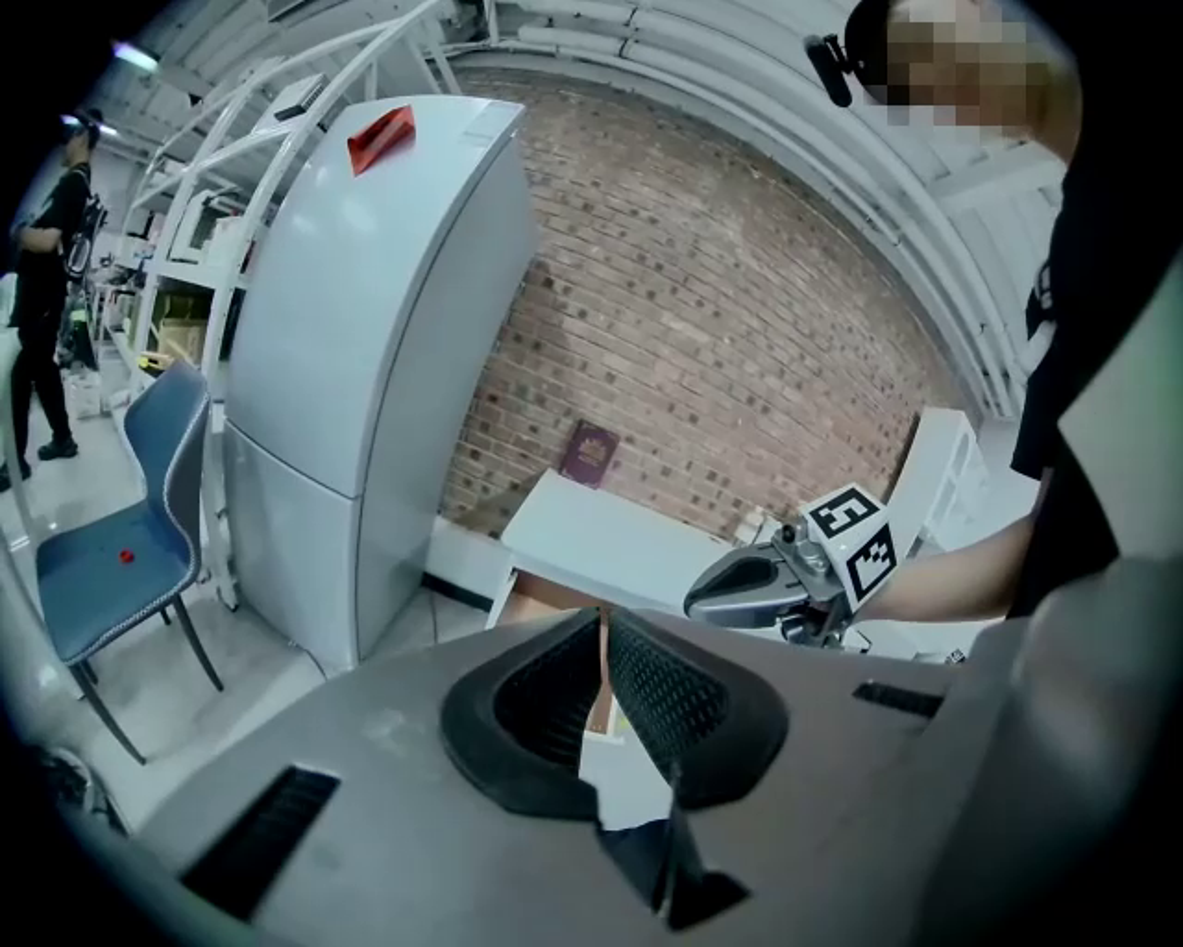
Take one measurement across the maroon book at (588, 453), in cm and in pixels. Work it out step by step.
Real size ≈ 16.1 cm
Opposite edges: (567, 445), (608, 462)
Size in the image = √((608 − 567)² + (462 − 445)²) = 44 px
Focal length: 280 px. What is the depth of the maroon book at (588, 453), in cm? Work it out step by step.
Distance = focal length × real size ÷ size in the image = 280 × 16.1 ÷ 44 = 102.5 cm
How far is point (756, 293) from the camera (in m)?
0.94
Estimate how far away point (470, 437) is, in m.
1.02
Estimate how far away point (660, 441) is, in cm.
106.2
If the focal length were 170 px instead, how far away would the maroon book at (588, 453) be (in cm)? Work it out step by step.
Distance = focal length × real size ÷ size in the image = 170 × 16.1 ÷ 44 = 62.2 cm
